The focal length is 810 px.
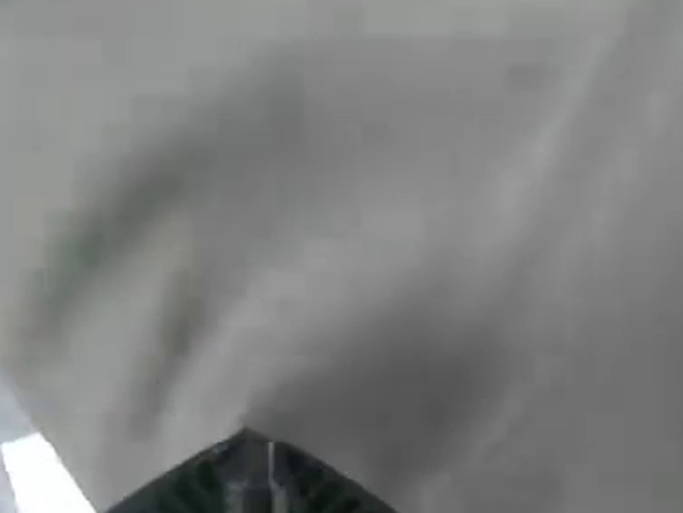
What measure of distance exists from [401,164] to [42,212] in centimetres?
5.8

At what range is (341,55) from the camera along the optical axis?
0.418ft

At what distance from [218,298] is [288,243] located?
0.01 m

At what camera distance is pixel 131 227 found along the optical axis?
131 millimetres

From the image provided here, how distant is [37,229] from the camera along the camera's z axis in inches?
5.09

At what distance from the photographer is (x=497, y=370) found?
0.14 metres

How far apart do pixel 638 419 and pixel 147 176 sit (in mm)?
97

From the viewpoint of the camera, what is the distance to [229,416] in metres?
0.14

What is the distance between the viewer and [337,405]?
14.2 centimetres

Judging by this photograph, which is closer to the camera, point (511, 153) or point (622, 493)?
point (511, 153)

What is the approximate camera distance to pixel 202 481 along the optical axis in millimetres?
116

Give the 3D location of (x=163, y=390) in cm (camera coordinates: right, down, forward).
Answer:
(-3.1, 2.3, 14.0)

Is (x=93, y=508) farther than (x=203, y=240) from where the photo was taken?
Yes

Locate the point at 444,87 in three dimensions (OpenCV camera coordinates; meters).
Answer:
(0.016, -0.026, 0.130)

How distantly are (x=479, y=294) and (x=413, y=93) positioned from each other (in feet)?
0.12

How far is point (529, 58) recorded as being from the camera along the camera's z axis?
0.419 ft

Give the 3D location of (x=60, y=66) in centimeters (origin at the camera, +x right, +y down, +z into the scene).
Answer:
(-4.3, -2.9, 12.7)

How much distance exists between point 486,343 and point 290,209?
4.2 cm

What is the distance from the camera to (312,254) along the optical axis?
5.44 inches

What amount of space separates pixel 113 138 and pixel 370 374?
0.06 metres

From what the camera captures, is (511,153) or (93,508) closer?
(511,153)
